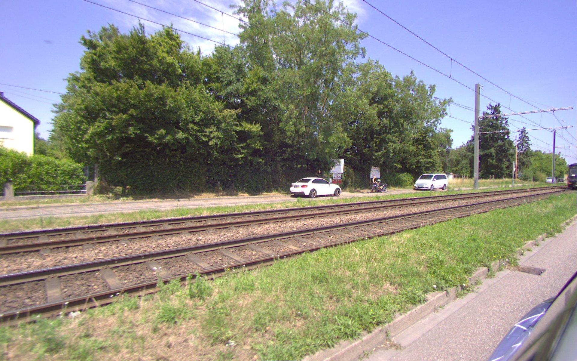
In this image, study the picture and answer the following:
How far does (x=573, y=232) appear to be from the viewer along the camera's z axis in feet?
26.8

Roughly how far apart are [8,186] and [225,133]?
10765 millimetres

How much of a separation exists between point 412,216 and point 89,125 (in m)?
16.3

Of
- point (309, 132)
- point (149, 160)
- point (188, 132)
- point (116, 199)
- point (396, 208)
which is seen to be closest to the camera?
point (396, 208)

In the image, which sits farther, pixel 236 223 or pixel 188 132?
pixel 188 132

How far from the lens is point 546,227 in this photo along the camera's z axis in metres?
7.90

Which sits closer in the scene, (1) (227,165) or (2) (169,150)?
(2) (169,150)

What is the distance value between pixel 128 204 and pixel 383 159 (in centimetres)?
2351

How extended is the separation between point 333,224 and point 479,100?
30603mm

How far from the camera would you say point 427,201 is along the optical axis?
1707 centimetres

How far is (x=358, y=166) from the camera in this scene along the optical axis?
101 ft

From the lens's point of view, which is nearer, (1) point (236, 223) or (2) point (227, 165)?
(1) point (236, 223)

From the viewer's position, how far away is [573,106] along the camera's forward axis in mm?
25731

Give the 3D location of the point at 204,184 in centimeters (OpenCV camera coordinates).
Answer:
(-536, 46, 2000)

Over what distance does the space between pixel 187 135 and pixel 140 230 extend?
10.4m

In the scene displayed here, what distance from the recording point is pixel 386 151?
103ft

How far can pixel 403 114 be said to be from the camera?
3100 cm

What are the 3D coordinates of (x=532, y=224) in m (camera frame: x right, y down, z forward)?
(6.76, 1.24, 8.15)

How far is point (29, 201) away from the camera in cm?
1387

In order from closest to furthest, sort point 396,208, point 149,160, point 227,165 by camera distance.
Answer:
point 396,208 → point 149,160 → point 227,165

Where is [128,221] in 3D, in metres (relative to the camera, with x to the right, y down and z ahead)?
(-4.41, 1.22, 8.44)

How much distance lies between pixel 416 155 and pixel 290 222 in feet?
110

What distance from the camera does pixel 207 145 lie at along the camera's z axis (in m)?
19.3
